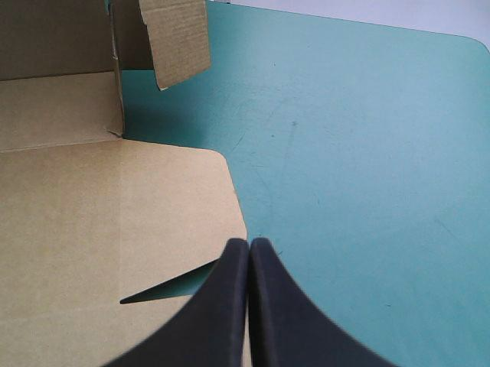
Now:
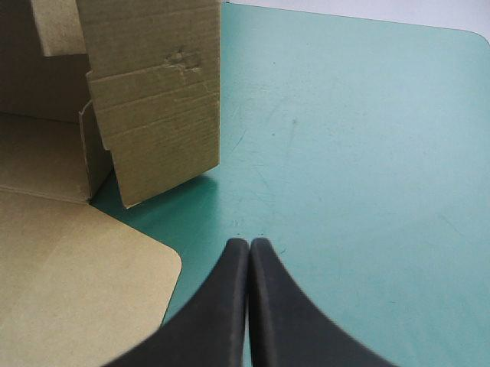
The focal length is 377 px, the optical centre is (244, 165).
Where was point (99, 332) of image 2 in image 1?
[99, 329]
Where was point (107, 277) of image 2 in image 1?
[107, 275]
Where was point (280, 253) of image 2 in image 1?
[279, 253]
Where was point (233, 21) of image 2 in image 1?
[234, 22]
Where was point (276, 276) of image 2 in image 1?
on the gripper
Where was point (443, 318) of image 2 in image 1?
[438, 321]
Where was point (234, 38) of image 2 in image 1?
[235, 39]
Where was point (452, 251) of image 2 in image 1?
[447, 254]
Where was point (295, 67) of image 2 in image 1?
[296, 69]
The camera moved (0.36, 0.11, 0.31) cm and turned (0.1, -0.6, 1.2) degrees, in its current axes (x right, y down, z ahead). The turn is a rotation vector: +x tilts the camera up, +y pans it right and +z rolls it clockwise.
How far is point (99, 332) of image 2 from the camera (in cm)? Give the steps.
Match in image 1: (99, 329)
Lens distortion: small
Without the rotation = (99, 329) rotated by (-0.1, 0.6, -1.2) degrees = (107, 332)
Disparity in x = 107 - 99 = 8 px, too small to triangulate
Estimated depth: about 25.4 cm
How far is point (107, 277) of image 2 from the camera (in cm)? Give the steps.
Match in image 1: (107, 275)
Lens distortion: small
Without the rotation = (107, 275) rotated by (-0.1, 0.6, -1.2) degrees = (114, 278)
Disparity in x = 114 - 107 = 7 px, too small to triangulate
Estimated depth: about 28.2 cm
